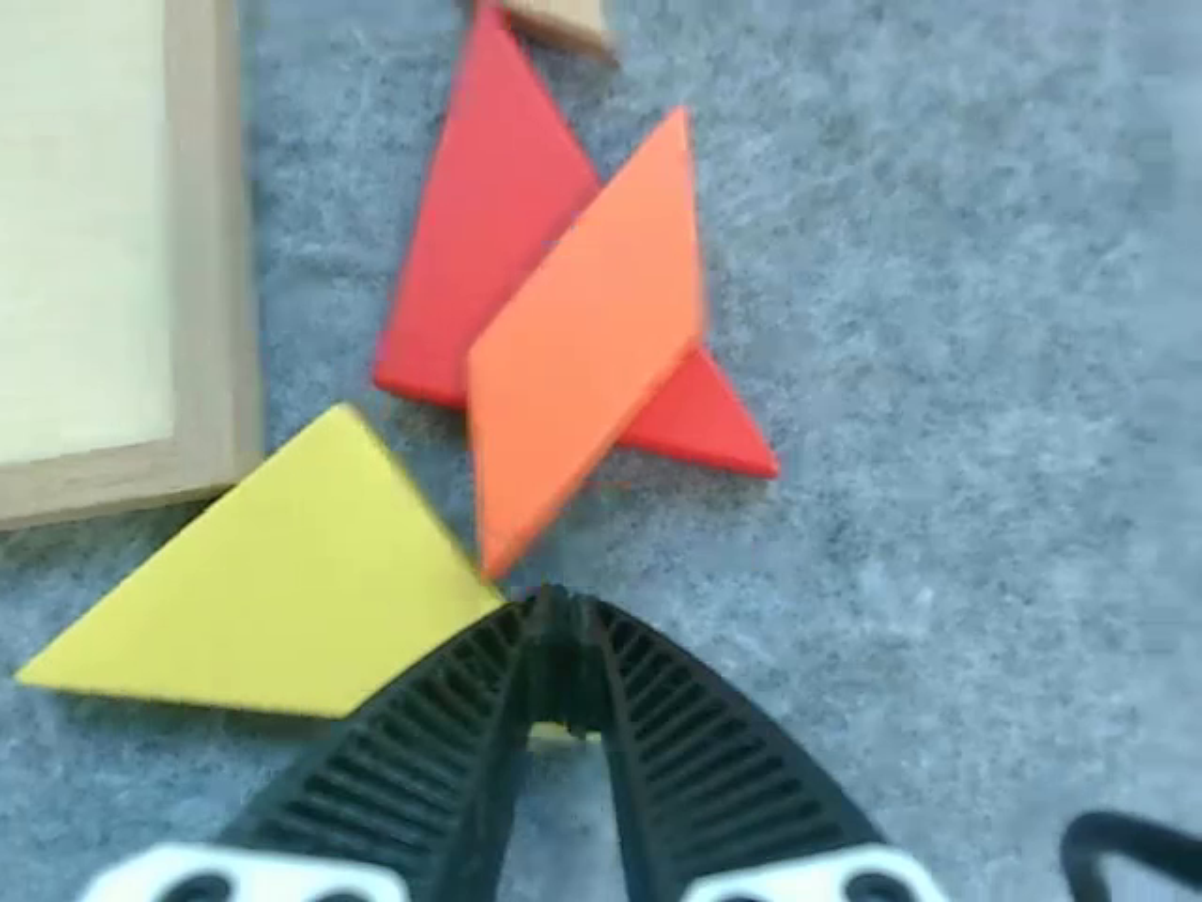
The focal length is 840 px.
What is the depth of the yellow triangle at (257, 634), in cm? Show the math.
Real size ≈ 3.8 cm
Edges: (177, 534), (323, 716)
Apparent size = √((323 - 177)² + (716 - 534)²) = 233 px
Depth = focal length × real size / apparent size = 840 × 3.8 / 233 = 13.7 cm
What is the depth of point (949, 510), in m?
0.14
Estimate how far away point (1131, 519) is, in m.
0.13
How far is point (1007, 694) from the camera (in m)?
0.13
